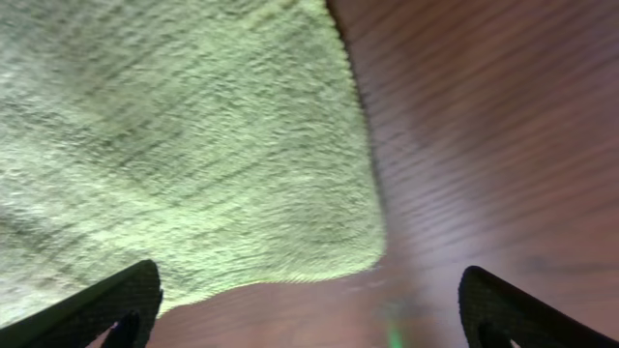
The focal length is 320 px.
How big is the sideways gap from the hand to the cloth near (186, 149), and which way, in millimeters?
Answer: 39 mm left
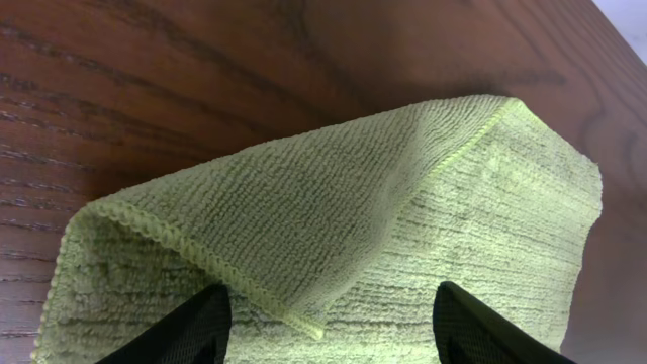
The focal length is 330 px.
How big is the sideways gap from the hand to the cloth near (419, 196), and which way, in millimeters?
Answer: 42 mm right
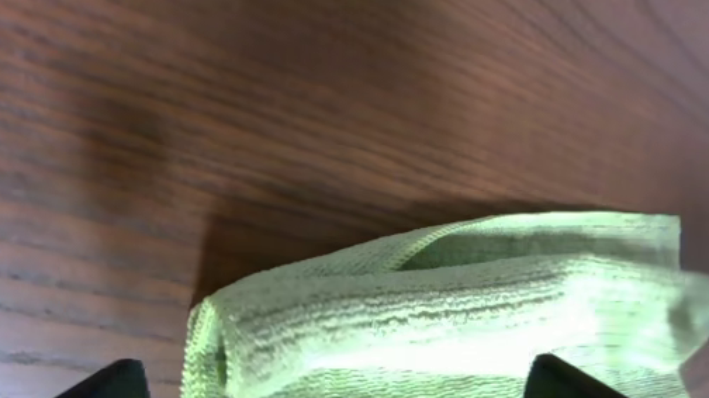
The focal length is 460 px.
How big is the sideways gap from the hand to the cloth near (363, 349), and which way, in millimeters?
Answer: 12 mm right
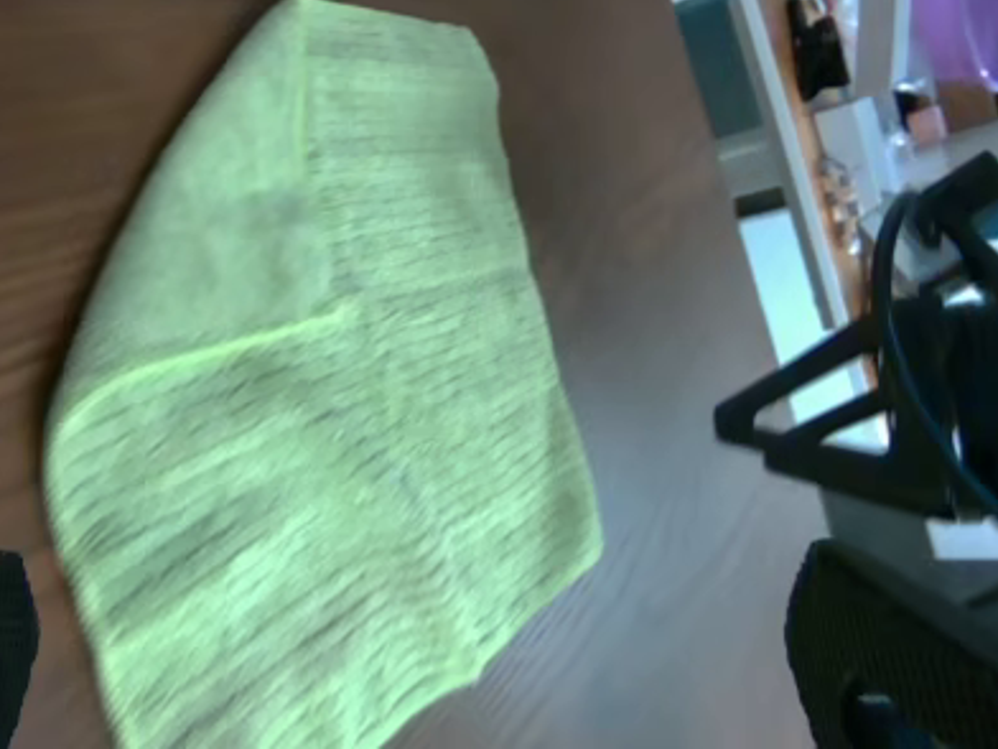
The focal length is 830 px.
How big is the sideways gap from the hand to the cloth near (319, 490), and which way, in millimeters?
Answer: 29 mm left
